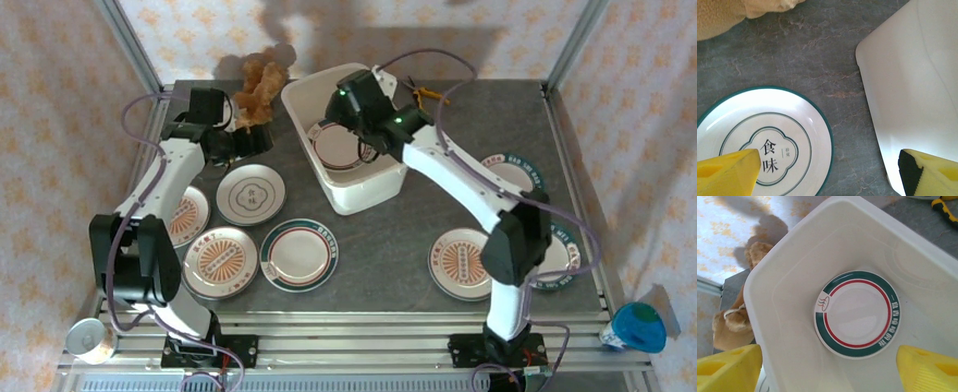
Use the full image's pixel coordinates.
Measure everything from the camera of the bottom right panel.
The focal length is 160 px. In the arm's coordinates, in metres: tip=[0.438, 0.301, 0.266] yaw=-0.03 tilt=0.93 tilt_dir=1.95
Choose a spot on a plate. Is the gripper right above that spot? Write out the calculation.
Plate: pixel (856, 313)
Going straight down, the gripper lands at: (891, 354)
Gap right in the image ≈ -0.056 m
Gap up in the image ≈ 0.080 m
Image right, in the arm's axes = (cos(yaw), sin(yaw)) = (cos(-0.03), sin(-0.03)) = (1.000, -0.030)
Image up, in the arm's axes = (-sin(yaw), cos(yaw)) = (0.030, 1.000)
Move = gap right × image right + gap up × image up = -0.056 × (1.000, -0.030) + 0.080 × (0.030, 1.000) = (-0.054, 0.082) m
Target = tip + move = (0.438, 0.301) + (-0.054, 0.082) = (0.384, 0.383) m
Distance to move = √((-0.054)² + 0.082²) = 0.098 m
Lined up (within 0.02 m)? 0.098 ≥ 0.02, so no
